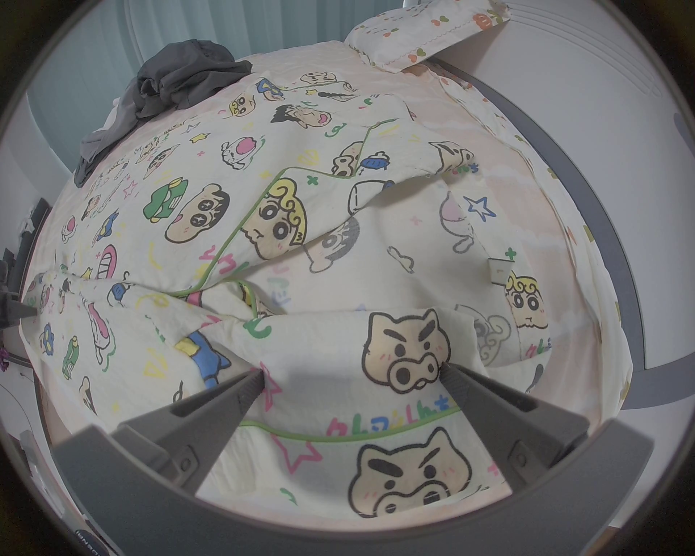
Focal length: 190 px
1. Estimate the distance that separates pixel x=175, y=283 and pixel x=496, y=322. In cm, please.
18.7 centimetres
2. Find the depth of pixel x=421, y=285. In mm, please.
92 millimetres
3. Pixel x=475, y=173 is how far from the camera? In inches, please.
5.0 inches
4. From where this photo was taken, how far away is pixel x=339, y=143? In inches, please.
5.5 inches
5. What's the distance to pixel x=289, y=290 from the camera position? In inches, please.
3.8 inches
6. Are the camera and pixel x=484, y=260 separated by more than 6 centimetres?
yes
